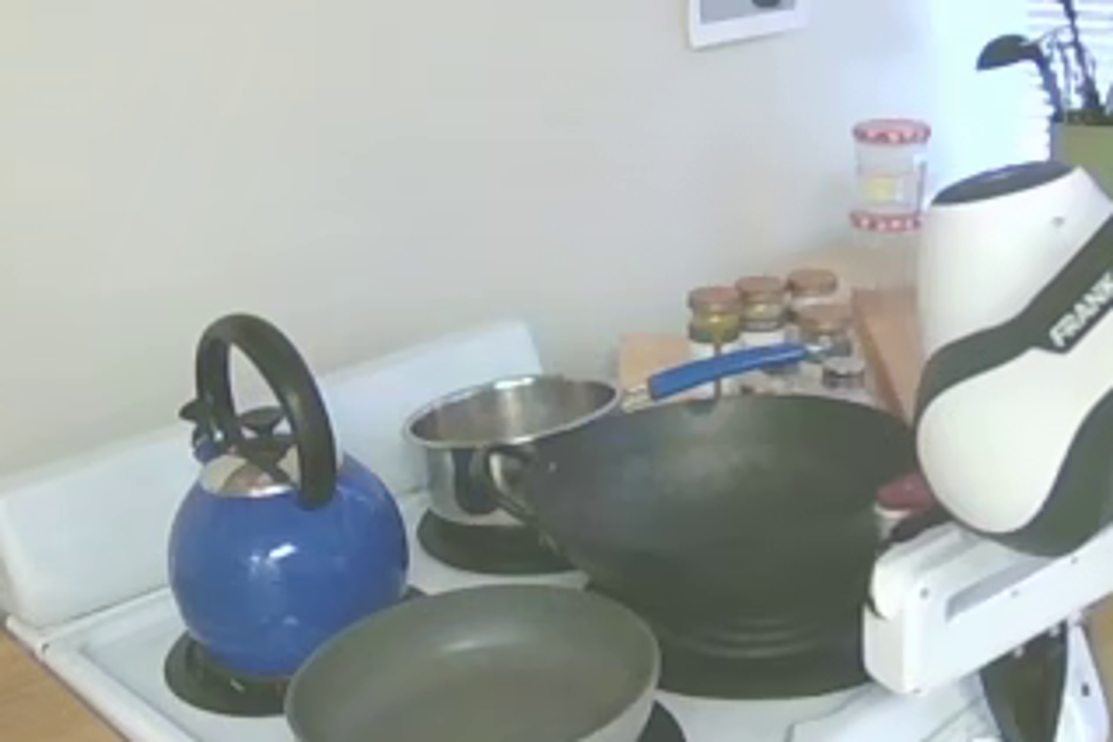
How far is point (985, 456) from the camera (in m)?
0.553
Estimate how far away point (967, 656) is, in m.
0.718
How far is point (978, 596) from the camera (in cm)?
71.3
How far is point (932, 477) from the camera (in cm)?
58.6
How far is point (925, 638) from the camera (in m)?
0.699
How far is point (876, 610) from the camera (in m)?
0.708
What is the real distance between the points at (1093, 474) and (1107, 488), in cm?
0.9
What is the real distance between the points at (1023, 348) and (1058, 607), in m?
0.262
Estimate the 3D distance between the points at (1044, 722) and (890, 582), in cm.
16.2
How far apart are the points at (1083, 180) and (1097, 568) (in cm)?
22.9
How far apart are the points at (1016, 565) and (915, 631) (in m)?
0.073
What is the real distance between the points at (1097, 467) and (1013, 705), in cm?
28.4
